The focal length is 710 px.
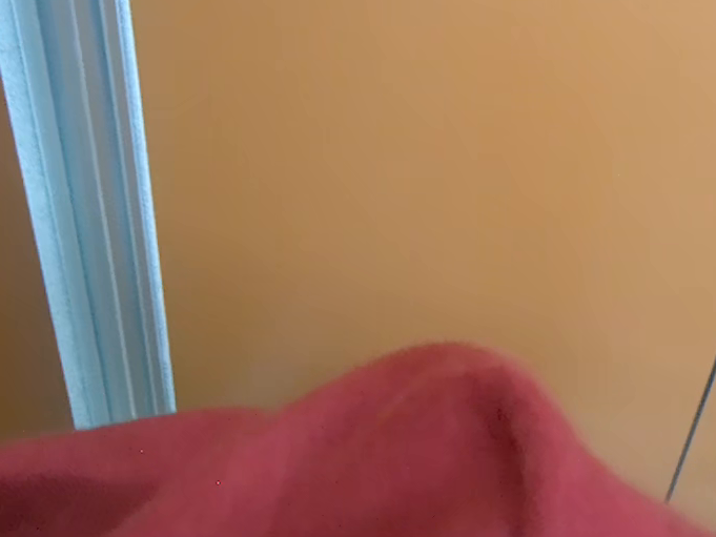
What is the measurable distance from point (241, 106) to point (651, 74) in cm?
20.2

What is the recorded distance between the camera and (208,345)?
0.46 metres

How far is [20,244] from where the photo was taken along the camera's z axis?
0.40 m

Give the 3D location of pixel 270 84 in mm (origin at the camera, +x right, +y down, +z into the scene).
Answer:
(-39, -84, 369)

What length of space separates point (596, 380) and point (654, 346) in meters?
0.04

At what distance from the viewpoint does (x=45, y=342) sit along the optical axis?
42.4 cm

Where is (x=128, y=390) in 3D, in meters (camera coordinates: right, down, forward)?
(-0.134, 0.071, 0.463)

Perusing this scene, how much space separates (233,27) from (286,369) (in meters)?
0.19

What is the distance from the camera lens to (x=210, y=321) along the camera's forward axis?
17.67 inches

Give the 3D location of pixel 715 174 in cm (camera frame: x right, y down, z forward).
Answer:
(17.2, -4.2, 31.5)

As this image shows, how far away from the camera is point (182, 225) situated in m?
0.42

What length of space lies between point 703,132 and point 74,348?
0.35 meters

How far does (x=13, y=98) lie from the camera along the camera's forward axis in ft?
1.18

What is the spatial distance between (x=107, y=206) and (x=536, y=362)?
0.800ft

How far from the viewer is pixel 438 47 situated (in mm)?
334

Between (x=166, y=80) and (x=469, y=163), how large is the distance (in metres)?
0.16

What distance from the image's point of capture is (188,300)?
446 millimetres

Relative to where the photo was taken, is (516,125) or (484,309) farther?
(484,309)

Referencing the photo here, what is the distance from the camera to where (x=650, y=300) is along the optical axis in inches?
13.89
